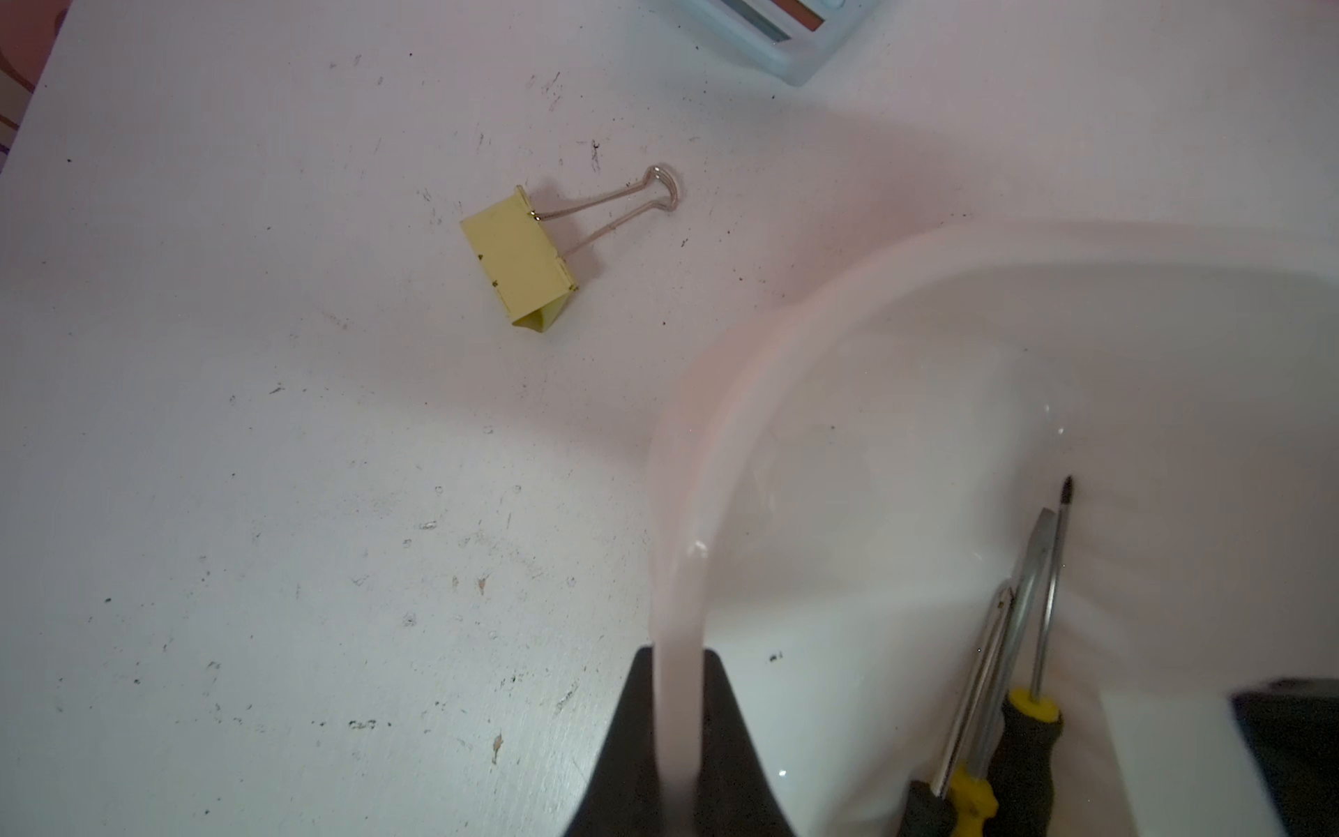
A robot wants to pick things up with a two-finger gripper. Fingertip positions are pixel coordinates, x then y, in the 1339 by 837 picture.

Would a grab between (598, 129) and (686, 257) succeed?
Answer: No

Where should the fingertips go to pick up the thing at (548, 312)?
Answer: [[492, 193], [582, 352]]

